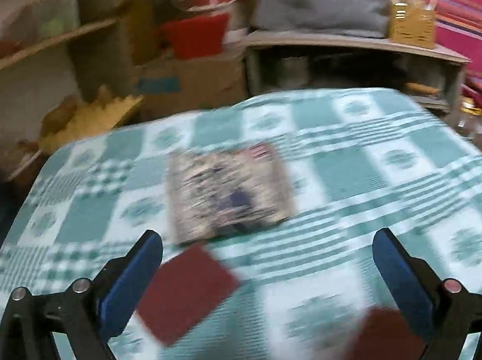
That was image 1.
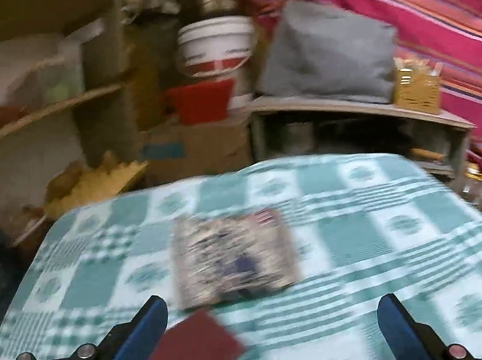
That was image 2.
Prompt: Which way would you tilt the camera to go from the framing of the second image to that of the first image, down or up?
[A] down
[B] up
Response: [A] down

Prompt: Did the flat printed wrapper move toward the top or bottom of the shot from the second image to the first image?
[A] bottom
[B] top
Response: [B] top

